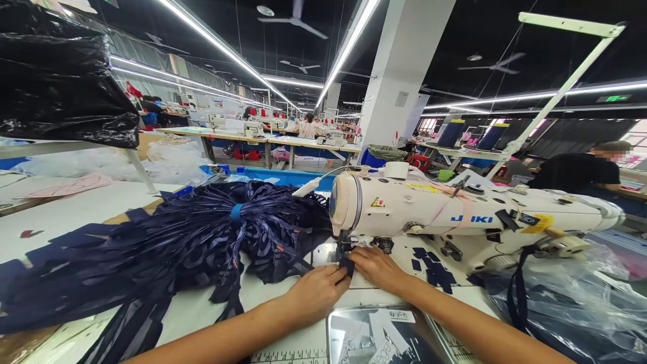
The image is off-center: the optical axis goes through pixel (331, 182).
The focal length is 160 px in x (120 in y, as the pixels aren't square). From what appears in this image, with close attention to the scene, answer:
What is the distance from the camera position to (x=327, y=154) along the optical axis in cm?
231.7

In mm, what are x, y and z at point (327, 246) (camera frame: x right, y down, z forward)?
(-10, 202, 379)

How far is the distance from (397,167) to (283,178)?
68.3 centimetres

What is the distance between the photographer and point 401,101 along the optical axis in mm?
2392

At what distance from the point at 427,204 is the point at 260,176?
81.7cm

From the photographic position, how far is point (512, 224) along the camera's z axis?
25.2 centimetres

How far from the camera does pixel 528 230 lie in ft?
0.867

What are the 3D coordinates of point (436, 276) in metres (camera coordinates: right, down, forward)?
(0.222, 0.264, 0.339)

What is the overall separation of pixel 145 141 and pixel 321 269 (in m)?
1.056

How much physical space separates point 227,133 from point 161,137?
128.9cm

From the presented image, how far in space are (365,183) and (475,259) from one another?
31.9 centimetres

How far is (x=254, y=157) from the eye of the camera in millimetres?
3423

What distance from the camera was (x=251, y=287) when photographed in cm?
27.6

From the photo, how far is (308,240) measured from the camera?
37.9 cm

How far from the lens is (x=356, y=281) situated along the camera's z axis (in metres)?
0.308

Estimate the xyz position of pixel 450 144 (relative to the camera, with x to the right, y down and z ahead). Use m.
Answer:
(0.398, -0.167, 0.535)

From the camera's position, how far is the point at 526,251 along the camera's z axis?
0.972 ft
